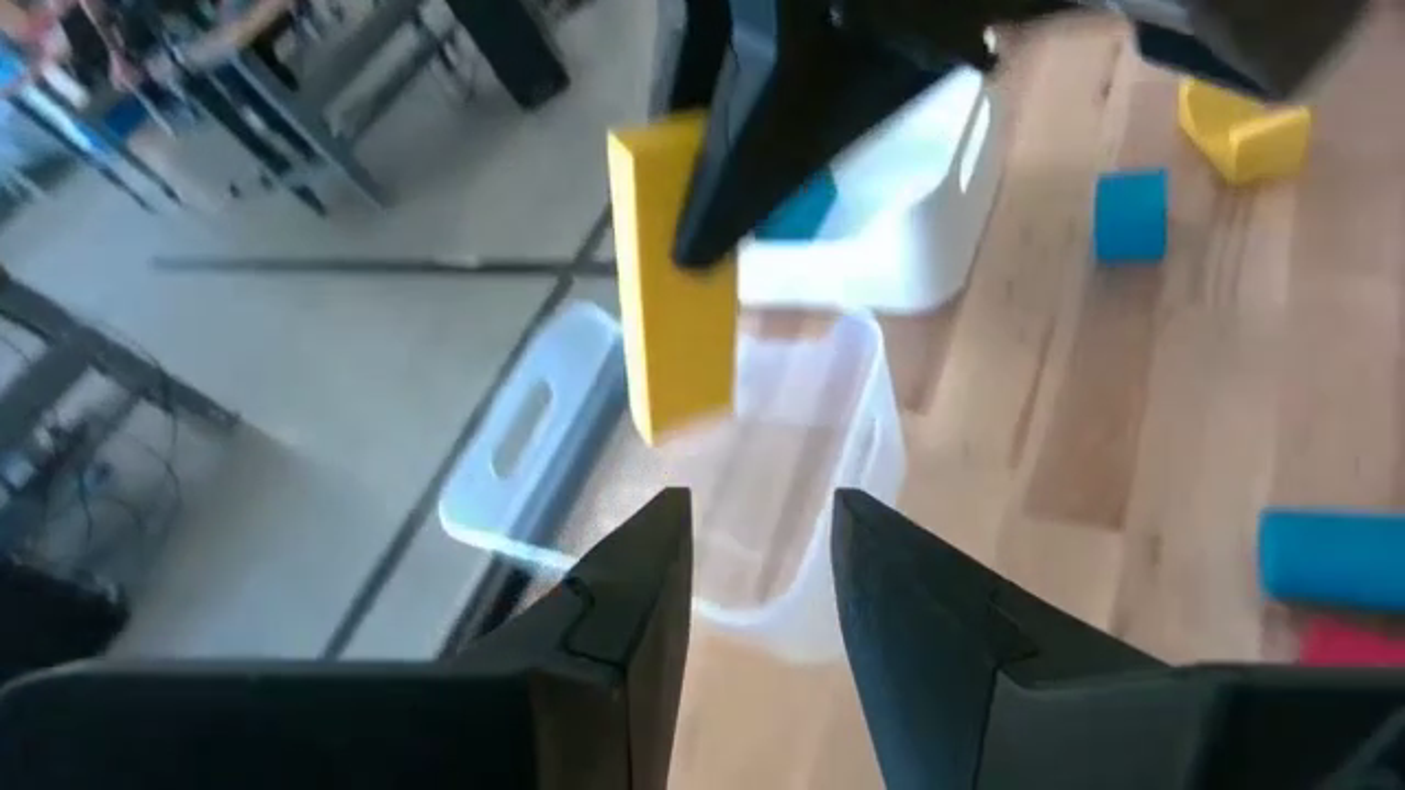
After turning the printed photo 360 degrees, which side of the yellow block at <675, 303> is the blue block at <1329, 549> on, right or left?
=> right
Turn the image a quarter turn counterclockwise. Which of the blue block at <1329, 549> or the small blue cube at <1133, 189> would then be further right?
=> the blue block
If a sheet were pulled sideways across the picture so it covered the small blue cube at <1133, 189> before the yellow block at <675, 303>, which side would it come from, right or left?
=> right
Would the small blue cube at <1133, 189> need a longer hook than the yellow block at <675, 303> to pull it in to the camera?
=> yes
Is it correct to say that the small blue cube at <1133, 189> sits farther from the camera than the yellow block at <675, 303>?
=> yes
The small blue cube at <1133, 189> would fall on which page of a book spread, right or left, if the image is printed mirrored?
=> left
